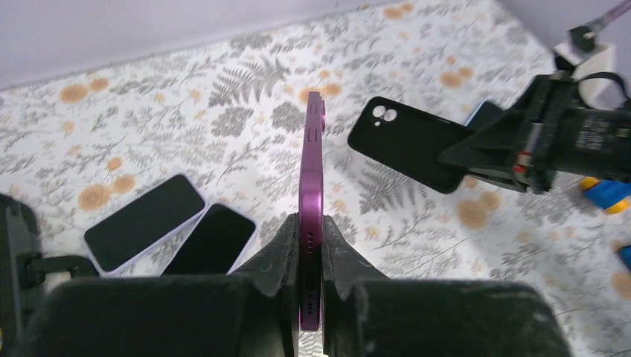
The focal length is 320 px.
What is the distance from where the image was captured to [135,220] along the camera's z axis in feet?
1.363

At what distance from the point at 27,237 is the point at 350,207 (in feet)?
1.316

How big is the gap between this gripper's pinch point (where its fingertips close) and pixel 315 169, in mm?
43

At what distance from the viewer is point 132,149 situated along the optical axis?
18.72 inches

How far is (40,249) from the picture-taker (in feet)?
1.316

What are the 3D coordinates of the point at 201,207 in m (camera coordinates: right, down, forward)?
(-0.155, 0.035, 0.428)

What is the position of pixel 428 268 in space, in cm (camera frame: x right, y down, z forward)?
(14.9, 11.6, 42.5)

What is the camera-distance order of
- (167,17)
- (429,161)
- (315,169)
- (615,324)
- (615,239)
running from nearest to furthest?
(315,169)
(429,161)
(615,324)
(615,239)
(167,17)

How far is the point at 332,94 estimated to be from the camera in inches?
21.71

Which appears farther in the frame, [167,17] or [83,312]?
[167,17]

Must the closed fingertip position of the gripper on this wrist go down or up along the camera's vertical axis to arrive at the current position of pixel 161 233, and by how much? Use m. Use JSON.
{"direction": "down", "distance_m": 0.048}

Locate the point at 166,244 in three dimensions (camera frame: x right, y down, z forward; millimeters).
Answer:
(-197, 81, 415)

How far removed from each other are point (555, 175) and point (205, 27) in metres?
0.582

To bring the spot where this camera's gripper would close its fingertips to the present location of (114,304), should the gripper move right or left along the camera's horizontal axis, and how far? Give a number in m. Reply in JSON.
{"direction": "left", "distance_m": 0.019}

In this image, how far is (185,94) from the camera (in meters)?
0.530

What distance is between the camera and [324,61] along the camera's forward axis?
0.586m

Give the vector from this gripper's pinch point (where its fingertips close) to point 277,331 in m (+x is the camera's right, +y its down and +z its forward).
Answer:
(-0.005, 0.007, -0.094)

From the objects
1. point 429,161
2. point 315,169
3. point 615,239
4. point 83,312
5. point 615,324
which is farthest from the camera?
point 615,239

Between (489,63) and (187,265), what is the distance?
0.635 m

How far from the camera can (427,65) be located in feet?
1.972

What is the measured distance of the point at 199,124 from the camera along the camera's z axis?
0.504m

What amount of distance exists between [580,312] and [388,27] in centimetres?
57.2

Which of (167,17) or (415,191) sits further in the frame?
(167,17)

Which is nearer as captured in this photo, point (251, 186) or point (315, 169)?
point (315, 169)

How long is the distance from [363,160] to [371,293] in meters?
0.468

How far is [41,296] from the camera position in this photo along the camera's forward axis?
352 mm

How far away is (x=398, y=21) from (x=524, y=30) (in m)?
0.273
